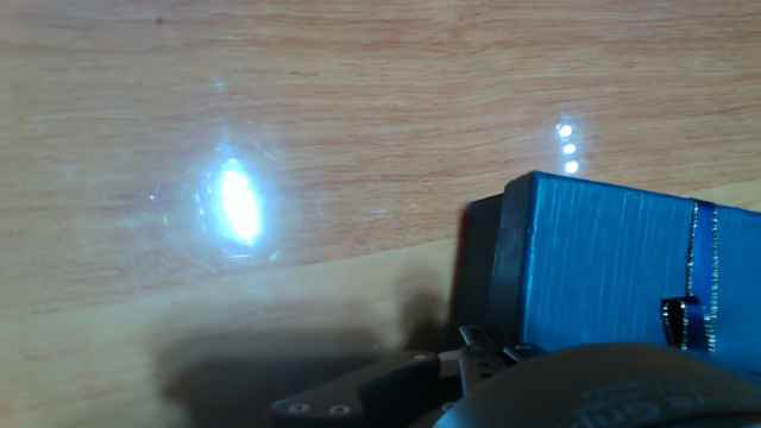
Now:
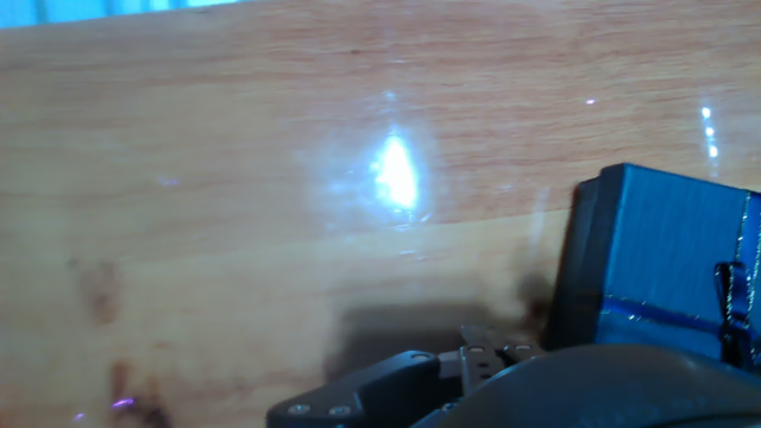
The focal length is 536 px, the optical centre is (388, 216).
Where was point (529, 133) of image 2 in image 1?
[407, 141]
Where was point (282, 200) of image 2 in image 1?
[41, 242]
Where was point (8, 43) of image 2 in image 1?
out of view
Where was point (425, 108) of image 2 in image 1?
[267, 105]
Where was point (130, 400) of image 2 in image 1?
out of view
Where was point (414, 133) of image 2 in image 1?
[254, 139]
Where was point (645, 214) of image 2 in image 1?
[569, 240]
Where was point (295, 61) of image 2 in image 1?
[61, 29]
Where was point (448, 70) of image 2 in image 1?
[298, 55]
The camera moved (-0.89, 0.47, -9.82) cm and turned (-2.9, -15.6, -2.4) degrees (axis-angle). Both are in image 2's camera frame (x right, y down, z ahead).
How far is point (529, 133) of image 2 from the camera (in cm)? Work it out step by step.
Match in image 1: (407, 141)
Lens distortion: small
Corrected for the turn = (407, 141) rotated by (2.9, 15.6, 2.4) degrees = (563, 113)
Disparity in x = 563 - 529 = 34 px
Pixels from centre = 563 - 388 = 175 px
Depth = (focal length × move right - pixels from centre × move ahead) / disparity = (536 × (-0.89) - 175 × (-9.82)) / 34 = (-477.04 - (-1718.5)) / 34 = 1241.46 / 34 = 36.5 cm
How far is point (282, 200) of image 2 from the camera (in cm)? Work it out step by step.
Match in image 1: (41, 242)
Lens distortion: small
Corrected for the turn = (41, 242) rotated by (2.9, 15.6, 2.4) degrees = (221, 203)
Disparity in x = 221 - 282 = -61 px
Pixels from centre = 221 - 388 = -167 px
Depth = (focal length × move right - pixels from centre × move ahead) / disparity = (536 × (-0.89) - (-167) × (-9.82)) / (-61) = (-477.04 - 1639.94) / (-61) = -2116.98 / (-61) = 34.7 cm
